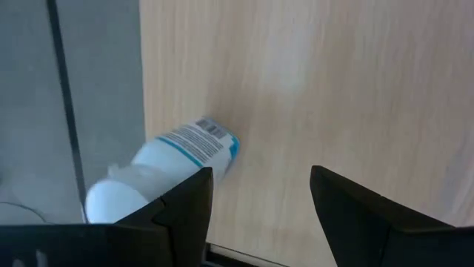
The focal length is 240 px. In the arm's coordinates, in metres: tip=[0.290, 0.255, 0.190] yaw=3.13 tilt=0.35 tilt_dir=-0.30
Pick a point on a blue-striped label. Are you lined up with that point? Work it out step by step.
Blue-striped label: at (199, 143)
Spot straight below the gripper: (281, 148)
Error right in the image ≈ -0.036 m
Error up in the image ≈ 0.011 m
Image right, in the arm's axes = (cos(yaw), sin(yaw)) = (cos(3.13), sin(3.13)) = (-1.000, 0.012)
Image up, in the arm's axes = (-sin(yaw), cos(yaw)) = (-0.012, -1.000)
Move = error right × image right + error up × image up = -0.036 × (-1.000, 0.012) + 0.011 × (-0.012, -1.000) = (0.036, -0.011) m
Goal = tip + move = (0.290, 0.255) + (0.036, -0.011) = (0.326, 0.244) m
Length of the move = √(0.036² + (-0.011)²) = 0.038 m
Lined up (within 0.02 m)? 0.038 ≥ 0.02, so no
